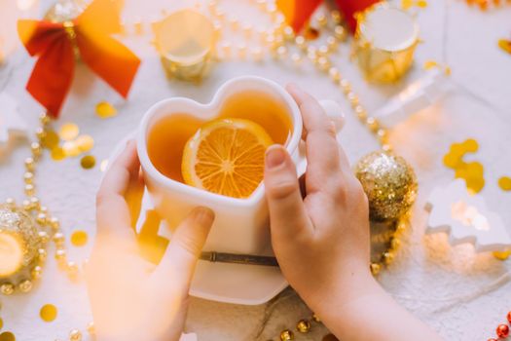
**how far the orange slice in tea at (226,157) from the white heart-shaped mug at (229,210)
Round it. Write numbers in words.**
Five centimetres

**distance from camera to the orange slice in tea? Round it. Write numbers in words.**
Fifty-nine centimetres

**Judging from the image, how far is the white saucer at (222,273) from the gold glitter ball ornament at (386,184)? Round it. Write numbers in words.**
Thirteen centimetres

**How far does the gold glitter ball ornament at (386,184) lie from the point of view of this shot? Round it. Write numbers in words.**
Sixty-three centimetres

